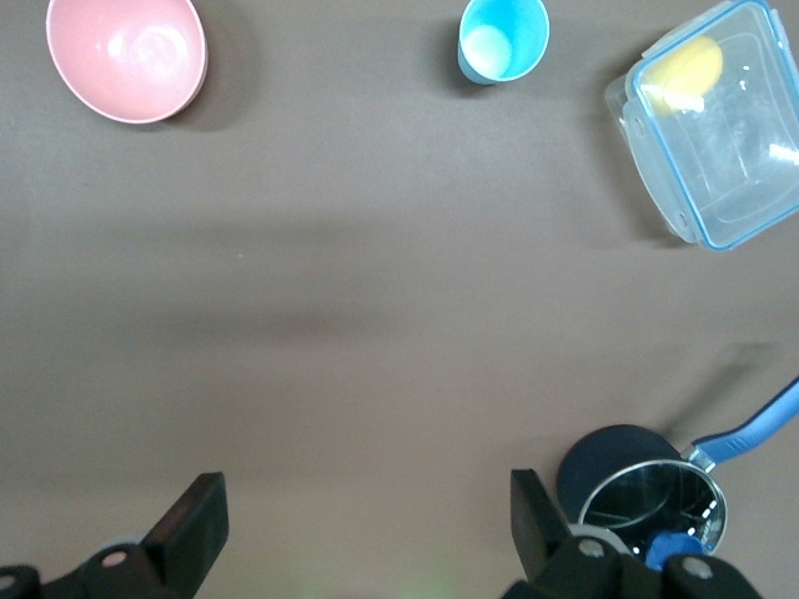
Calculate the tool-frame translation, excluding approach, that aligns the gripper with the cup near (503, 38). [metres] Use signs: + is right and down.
[+0.112, -0.278]

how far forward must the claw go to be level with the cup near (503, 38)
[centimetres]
33.4

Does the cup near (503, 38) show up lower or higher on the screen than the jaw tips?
higher

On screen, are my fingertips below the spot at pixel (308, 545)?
no

